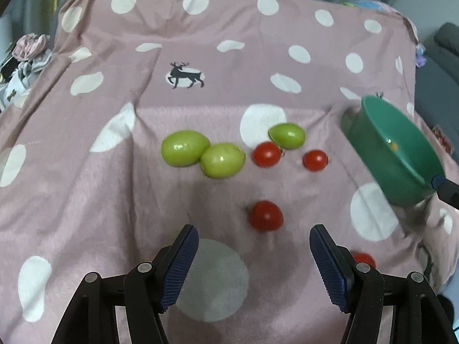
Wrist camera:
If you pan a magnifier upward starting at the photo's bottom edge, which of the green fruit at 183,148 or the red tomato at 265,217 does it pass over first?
the red tomato
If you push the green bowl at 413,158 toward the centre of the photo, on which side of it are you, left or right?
right
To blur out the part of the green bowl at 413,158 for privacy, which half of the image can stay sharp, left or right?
left
